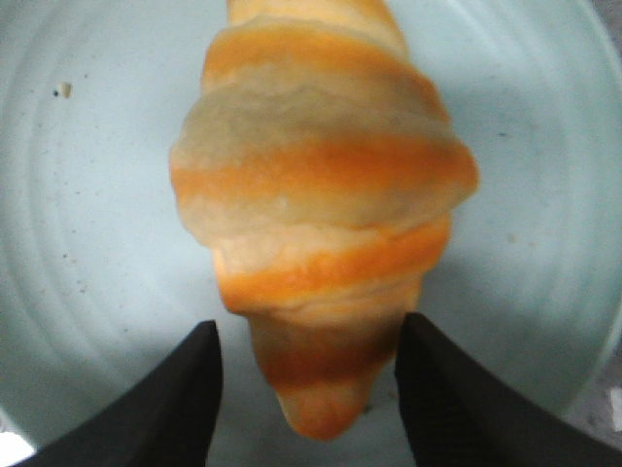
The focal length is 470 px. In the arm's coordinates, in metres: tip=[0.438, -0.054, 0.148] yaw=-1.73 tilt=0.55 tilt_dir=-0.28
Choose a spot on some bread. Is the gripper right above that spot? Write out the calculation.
Bread: at (323, 169)
Spot straight below the gripper: (317, 352)
Gap right in the picture: about 0.000 m
Gap up in the picture: about 0.038 m
Picture right, in the arm's axes = (cos(yaw), sin(yaw)) = (cos(-1.73), sin(-1.73)) = (-0.159, -0.987)
Picture up, in the arm's axes = (-sin(yaw), cos(yaw)) = (0.987, -0.159)
Move = gap right * picture right + gap up * picture up = 0.000 * (-0.159, -0.987) + 0.038 * (0.987, -0.159) = (0.038, -0.006) m
Goal = tip + move = (0.438, -0.054) + (0.038, -0.006) = (0.476, -0.060) m
Distance to move = sqrt(0.038^2 + (-0.006)^2) = 0.038 m
Lined up (within 0.02 m)? 0.038 >= 0.02, so no
